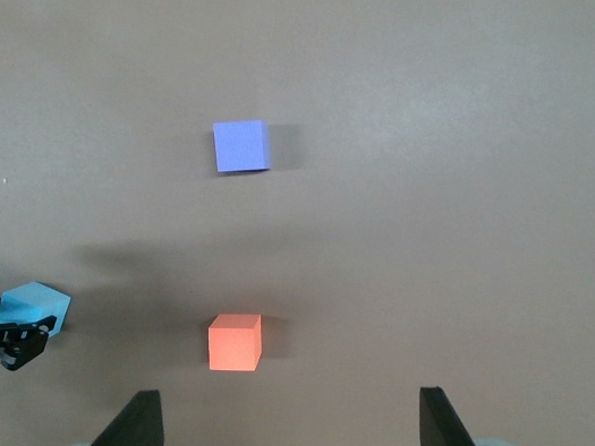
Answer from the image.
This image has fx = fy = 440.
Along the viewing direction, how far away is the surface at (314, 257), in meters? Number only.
0.623
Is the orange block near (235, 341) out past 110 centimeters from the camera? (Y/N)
N
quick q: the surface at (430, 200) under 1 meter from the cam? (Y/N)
Y
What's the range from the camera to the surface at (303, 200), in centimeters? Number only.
61.3
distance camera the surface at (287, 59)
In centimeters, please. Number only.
58.8
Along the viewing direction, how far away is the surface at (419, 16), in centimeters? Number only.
56.7
